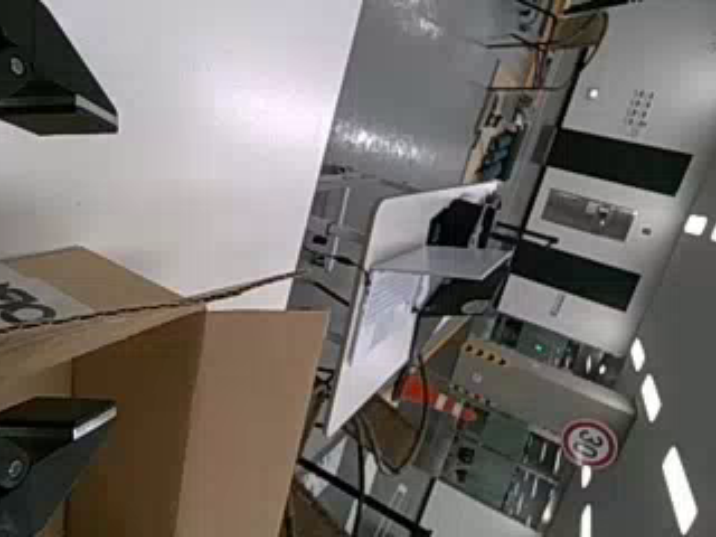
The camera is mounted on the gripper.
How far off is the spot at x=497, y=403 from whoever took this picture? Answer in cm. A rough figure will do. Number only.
761
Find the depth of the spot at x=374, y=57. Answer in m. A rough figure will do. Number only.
2.46
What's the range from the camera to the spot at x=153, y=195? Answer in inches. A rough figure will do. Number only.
13
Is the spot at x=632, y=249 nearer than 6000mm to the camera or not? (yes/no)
No
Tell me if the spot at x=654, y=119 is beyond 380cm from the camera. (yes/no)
Yes
